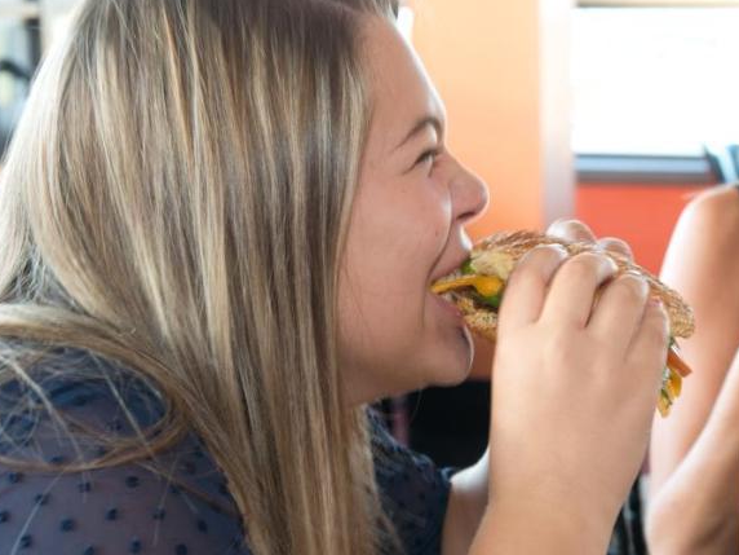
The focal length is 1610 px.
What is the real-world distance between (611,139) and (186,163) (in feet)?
19.8

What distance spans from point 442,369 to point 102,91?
1.08ft

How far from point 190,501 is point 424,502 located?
566 mm

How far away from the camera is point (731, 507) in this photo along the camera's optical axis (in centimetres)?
192

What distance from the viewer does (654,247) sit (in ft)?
22.4

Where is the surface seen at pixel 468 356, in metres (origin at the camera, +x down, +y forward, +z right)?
(0.06, 1.28, 0.08)

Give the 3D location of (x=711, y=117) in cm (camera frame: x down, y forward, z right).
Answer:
(-69, 687, 147)

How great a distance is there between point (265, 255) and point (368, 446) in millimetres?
401

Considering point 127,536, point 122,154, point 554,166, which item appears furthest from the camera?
point 554,166

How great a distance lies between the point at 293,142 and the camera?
114 cm

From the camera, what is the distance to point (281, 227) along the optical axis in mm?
1137

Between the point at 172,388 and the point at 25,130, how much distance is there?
0.81ft

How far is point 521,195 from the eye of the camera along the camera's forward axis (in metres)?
5.67

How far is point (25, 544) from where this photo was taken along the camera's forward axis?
3.15ft

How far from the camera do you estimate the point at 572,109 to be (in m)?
6.26

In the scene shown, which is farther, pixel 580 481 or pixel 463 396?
pixel 463 396

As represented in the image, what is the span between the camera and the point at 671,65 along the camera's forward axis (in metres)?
6.86

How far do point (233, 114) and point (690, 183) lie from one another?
578 cm

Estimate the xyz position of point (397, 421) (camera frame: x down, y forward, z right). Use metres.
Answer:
(0.47, 5.25, 0.09)

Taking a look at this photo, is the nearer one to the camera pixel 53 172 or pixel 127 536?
pixel 127 536

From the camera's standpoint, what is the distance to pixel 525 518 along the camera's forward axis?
3.41 ft

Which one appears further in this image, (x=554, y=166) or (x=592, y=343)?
(x=554, y=166)

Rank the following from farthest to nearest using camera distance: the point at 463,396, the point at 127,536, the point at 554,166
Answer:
the point at 554,166
the point at 463,396
the point at 127,536
